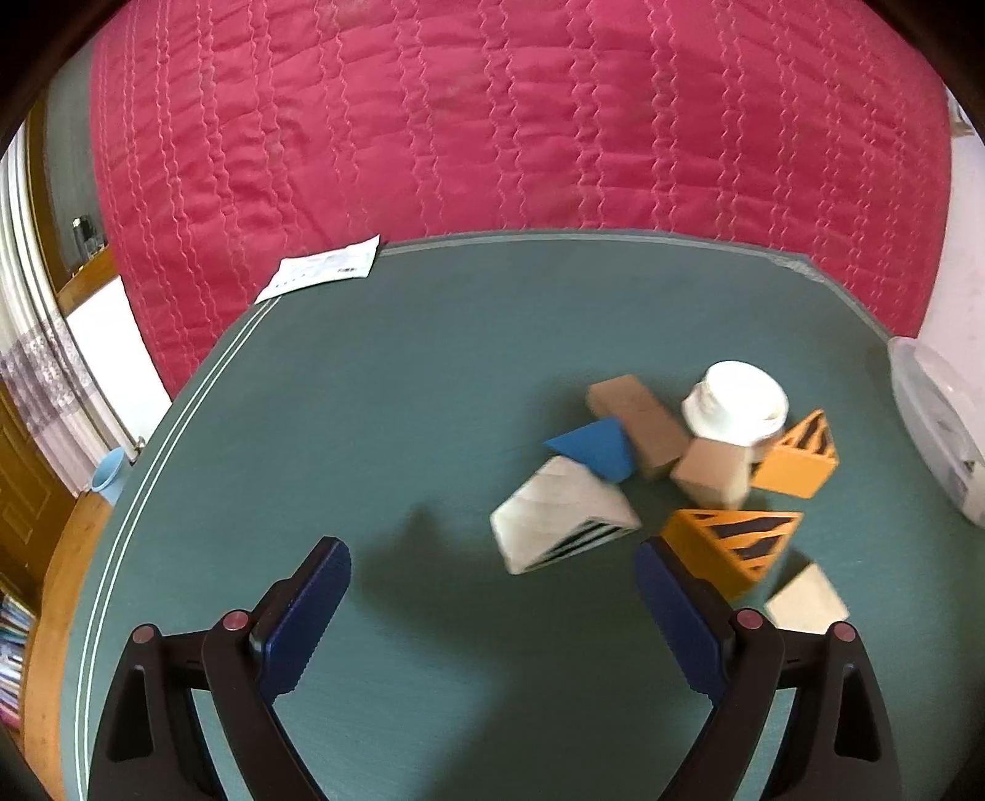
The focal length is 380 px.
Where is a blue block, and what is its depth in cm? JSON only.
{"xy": [600, 446], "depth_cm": 15.9}
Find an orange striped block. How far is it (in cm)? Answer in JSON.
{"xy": [730, 549], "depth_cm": 10.8}
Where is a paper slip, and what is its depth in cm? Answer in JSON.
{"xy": [346, 262], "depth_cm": 38.7}
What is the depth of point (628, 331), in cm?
25.5
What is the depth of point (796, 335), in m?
0.249
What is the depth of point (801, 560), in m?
0.125
